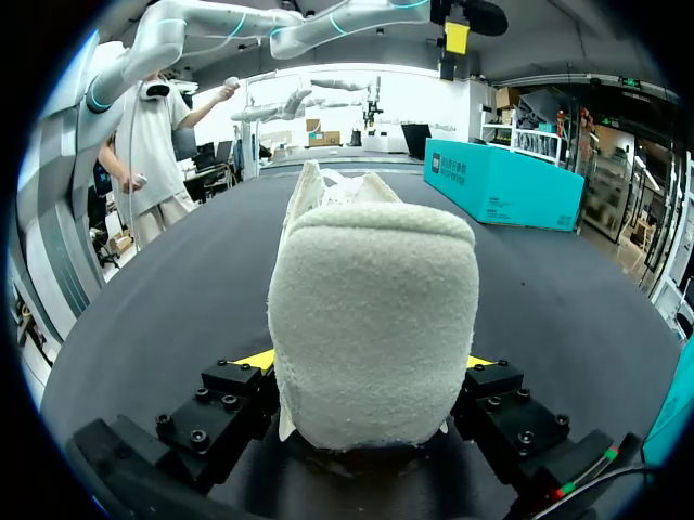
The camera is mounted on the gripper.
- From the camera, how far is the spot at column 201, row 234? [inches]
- ~13.1 inches
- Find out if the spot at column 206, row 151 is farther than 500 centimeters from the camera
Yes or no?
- no
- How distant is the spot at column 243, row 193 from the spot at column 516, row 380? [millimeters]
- ~704 millimeters
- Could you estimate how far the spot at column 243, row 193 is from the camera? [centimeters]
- ~57.5 centimeters
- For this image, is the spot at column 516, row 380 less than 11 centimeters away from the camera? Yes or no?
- yes
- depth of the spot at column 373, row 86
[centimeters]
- ~123.1 centimeters
